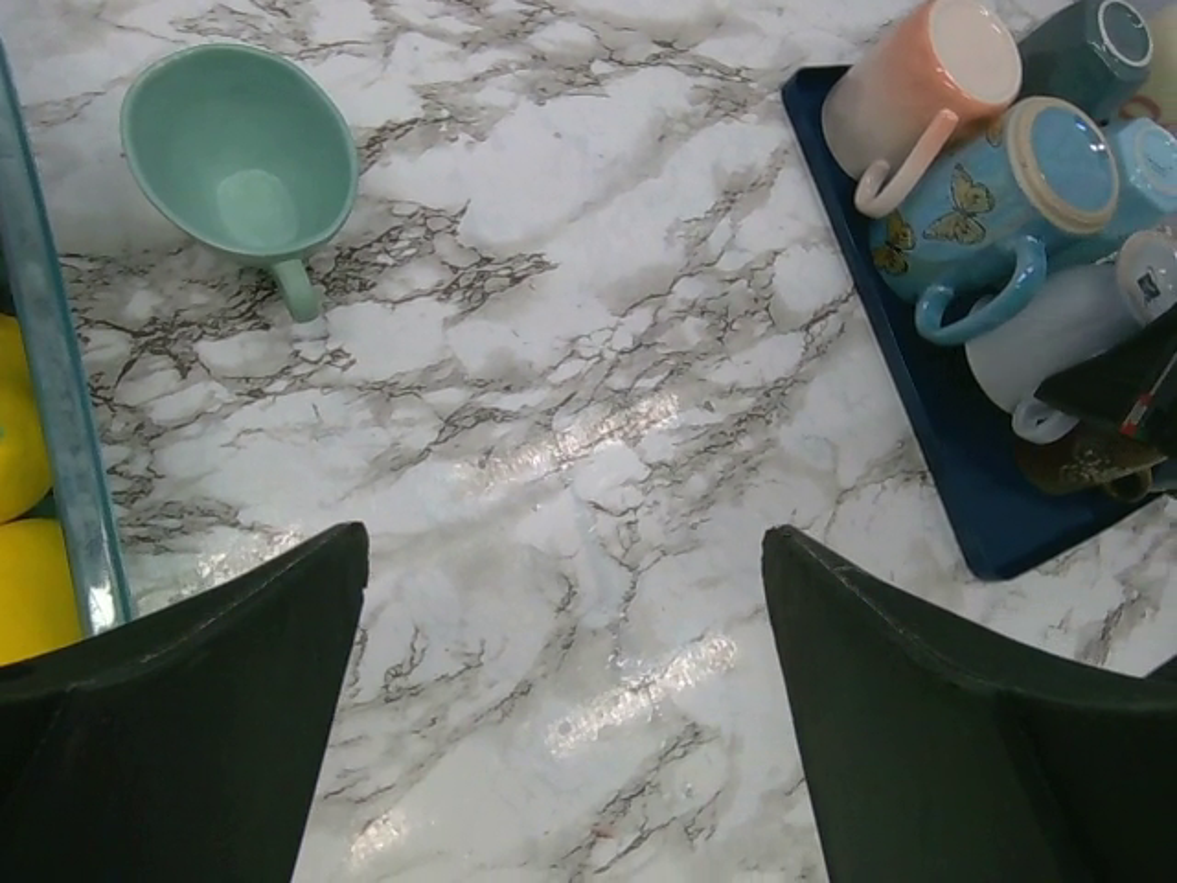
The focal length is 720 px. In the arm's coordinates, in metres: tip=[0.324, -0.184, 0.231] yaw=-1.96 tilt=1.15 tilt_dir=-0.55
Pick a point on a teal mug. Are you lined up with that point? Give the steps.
Teal mug: pixel (239, 148)
Spot straight below the gripper: (428, 593)
Gap right in the picture: about -0.102 m
Gap up in the picture: about 0.204 m
Picture right, in the arm's axes = (cos(yaw), sin(yaw)) = (cos(-1.96), sin(-1.96)) = (-0.379, -0.925)
Picture up, in the arm's axes = (-sin(yaw), cos(yaw)) = (0.925, -0.379)
Move = gap right * picture right + gap up * picture up = -0.102 * (-0.379, -0.925) + 0.204 * (0.925, -0.379) = (0.227, 0.017) m
Target = tip + move = (0.324, -0.184) + (0.227, 0.017) = (0.551, -0.167) m
Distance to move = sqrt(0.227^2 + 0.017^2) = 0.228 m
Lined up (within 0.02 m)? 0.228 >= 0.02, so no
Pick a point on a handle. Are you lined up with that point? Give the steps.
Handle: pixel (876, 201)
Spot straight below the gripper: (428, 593)
Gap right in the picture: about 0.260 m
Gap up in the picture: about 0.245 m
Picture right, in the arm's axes = (cos(yaw), sin(yaw)) = (cos(-1.96), sin(-1.96)) = (-0.379, -0.925)
Picture up, in the arm's axes = (-sin(yaw), cos(yaw)) = (0.925, -0.379)
Move = gap right * picture right + gap up * picture up = 0.260 * (-0.379, -0.925) + 0.245 * (0.925, -0.379) = (0.128, -0.333) m
Target = tip + move = (0.324, -0.184) + (0.128, -0.333) = (0.452, -0.517) m
Distance to move = sqrt(0.128^2 + (-0.333)^2) = 0.357 m
Lined up (within 0.02 m)? 0.357 >= 0.02, so no
